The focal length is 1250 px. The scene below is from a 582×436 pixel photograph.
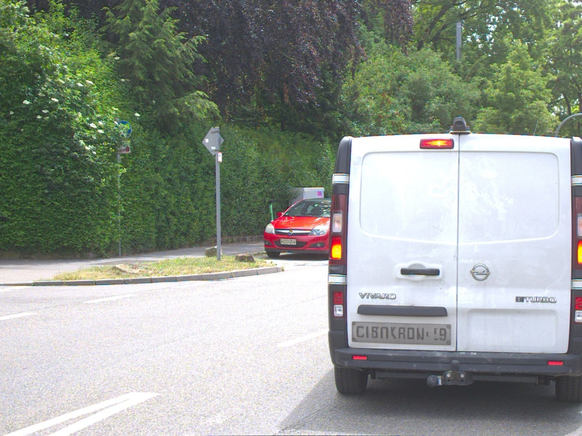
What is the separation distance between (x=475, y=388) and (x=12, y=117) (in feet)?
64.3

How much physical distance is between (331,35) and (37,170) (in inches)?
595

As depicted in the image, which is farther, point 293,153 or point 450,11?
point 450,11

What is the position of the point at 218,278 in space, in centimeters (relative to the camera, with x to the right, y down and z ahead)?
(-132, 110, 2287)

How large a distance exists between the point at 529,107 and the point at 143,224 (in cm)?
2434

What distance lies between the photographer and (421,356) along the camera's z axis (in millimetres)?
8374

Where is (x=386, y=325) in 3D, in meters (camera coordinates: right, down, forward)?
(0.65, 0.72, 8.45)

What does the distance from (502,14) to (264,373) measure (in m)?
58.5

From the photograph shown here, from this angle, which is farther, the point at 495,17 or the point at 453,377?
the point at 495,17

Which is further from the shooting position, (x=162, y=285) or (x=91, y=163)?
(x=91, y=163)

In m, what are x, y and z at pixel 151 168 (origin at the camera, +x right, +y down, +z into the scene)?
(-3.25, -1.14, 28.99)

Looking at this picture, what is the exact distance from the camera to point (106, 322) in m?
15.1

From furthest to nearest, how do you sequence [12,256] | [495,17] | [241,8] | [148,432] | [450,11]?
[450,11], [495,17], [241,8], [12,256], [148,432]

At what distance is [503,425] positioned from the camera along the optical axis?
27.6ft

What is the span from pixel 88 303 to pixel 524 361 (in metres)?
10.9

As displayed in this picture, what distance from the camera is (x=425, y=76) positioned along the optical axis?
48188mm

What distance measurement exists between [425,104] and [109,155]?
23.6 metres

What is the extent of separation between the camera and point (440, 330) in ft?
27.7

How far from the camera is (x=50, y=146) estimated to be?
26.5 m

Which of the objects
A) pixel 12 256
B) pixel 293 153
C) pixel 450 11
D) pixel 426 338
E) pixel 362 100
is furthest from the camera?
pixel 450 11

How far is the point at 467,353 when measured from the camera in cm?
833

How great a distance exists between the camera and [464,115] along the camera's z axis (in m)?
49.3

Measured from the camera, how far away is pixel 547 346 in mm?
8243
